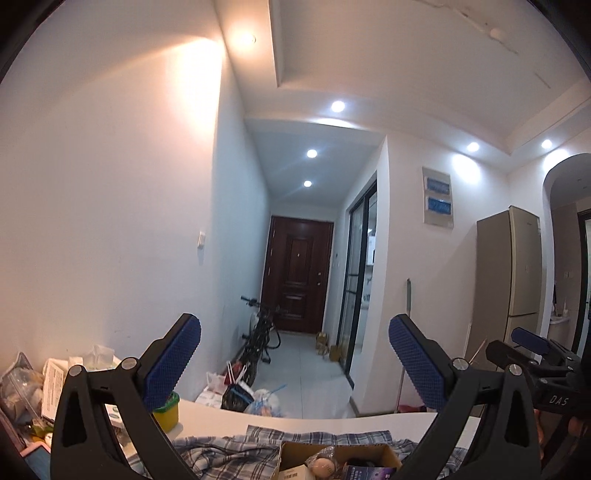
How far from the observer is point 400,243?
1579 mm

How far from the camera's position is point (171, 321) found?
40.33 inches

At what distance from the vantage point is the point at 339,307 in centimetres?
331.0

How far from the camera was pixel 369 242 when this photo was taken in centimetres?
249.3

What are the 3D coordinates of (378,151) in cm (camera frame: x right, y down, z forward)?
(79.0, -93.8, 193.1)

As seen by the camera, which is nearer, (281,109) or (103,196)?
(103,196)

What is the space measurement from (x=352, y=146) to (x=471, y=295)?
1810mm

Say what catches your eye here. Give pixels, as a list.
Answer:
- tub (166, 408)

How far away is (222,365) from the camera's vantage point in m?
1.92

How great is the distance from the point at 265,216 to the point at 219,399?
2896mm

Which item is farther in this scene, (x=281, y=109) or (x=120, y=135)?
(x=281, y=109)

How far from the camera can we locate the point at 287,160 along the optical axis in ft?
8.57

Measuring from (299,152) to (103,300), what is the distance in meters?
2.32

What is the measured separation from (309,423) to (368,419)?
180 millimetres

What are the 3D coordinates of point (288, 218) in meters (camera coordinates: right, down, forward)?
(-0.130, -0.603, 4.365)

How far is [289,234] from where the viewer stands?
14.184 ft

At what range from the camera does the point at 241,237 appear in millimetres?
2357

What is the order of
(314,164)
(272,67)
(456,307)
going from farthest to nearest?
1. (314,164)
2. (456,307)
3. (272,67)
